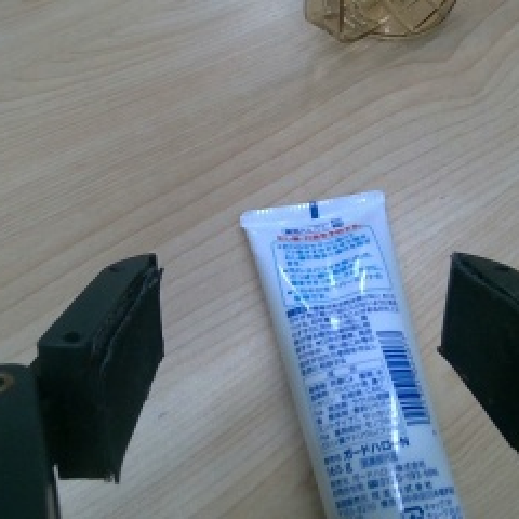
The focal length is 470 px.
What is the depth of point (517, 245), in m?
0.199
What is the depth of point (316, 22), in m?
0.246
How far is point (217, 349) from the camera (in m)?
0.184
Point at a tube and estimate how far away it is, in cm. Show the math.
Location: (349, 357)
Opposite edges: (290, 380), (414, 349)
Size in pixels = √((414 − 290)² + (380 − 349)²) = 128 px
Real size ≈ 4.3 cm
Depth = focal length × real size / size in pixels = 470 × 4.3 / 128 = 15.8 cm
